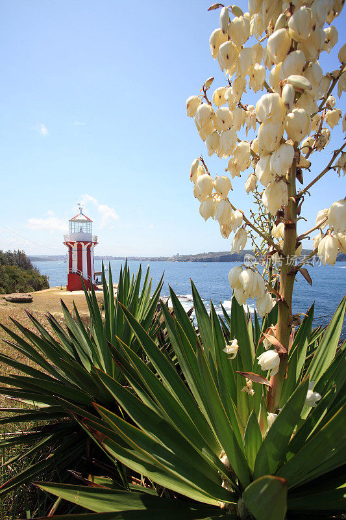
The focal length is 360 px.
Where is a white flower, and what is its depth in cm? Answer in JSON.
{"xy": [300, 24], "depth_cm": 53.1}
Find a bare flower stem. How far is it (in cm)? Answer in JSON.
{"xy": [285, 289], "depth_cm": 64.3}
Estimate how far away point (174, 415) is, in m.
0.715
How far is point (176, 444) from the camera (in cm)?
67.1
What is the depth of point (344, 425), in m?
0.530
